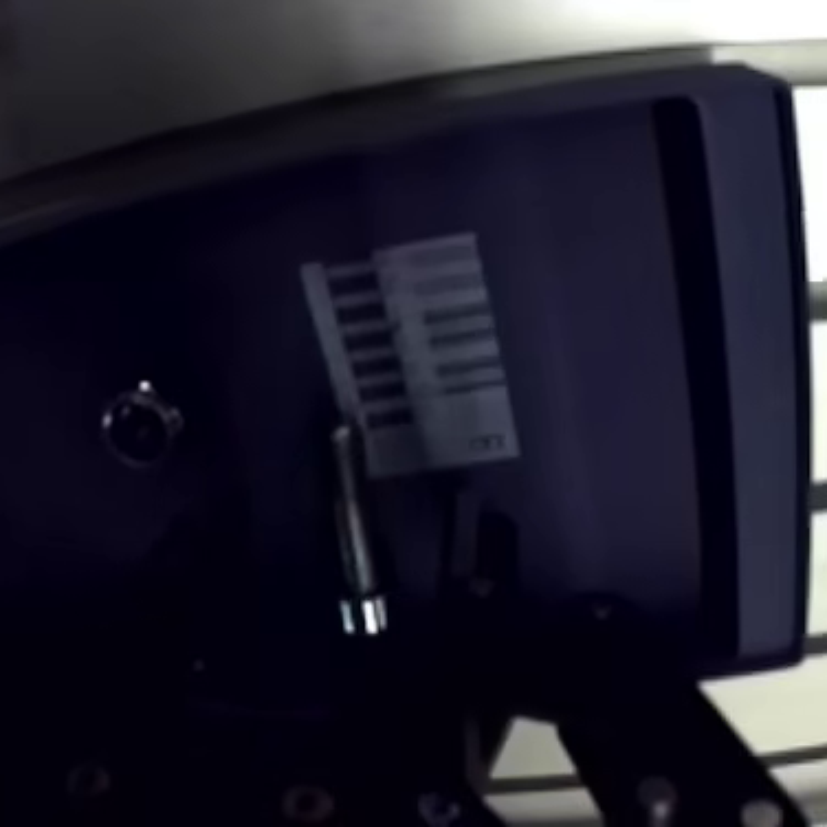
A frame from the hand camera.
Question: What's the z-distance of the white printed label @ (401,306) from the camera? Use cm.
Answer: About 16.4 cm.

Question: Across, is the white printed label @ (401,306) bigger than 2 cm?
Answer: Yep.

